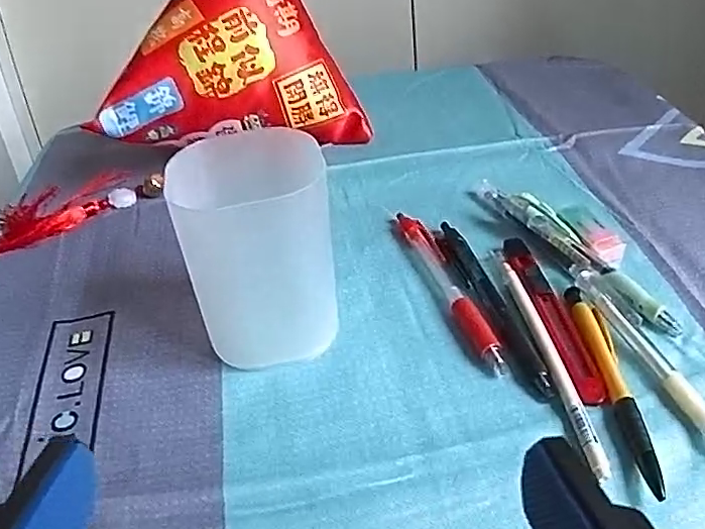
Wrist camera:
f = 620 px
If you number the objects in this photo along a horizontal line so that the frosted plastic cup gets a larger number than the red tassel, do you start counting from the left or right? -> Left
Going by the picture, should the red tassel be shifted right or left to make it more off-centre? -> Left
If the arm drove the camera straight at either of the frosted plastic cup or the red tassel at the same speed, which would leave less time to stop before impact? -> The frosted plastic cup
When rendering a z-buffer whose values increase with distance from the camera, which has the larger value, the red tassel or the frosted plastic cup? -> The red tassel
